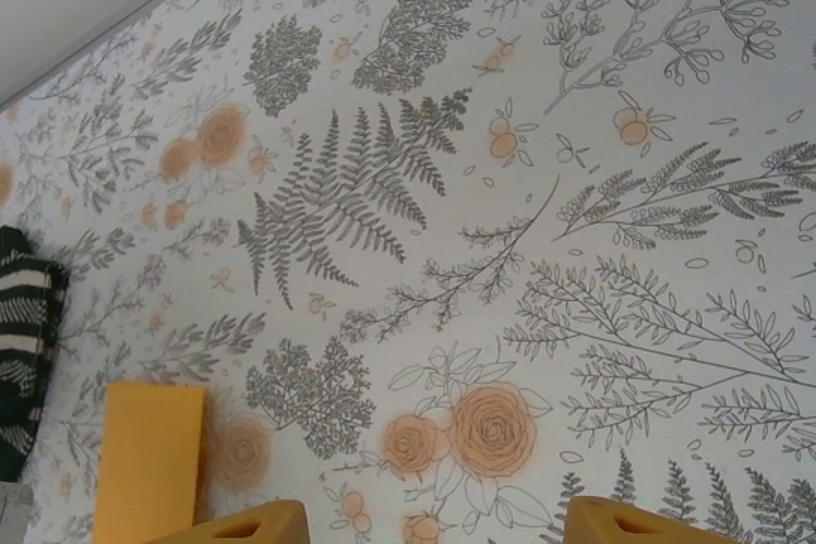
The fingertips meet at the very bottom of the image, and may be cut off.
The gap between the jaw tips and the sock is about 43.8 centimetres.
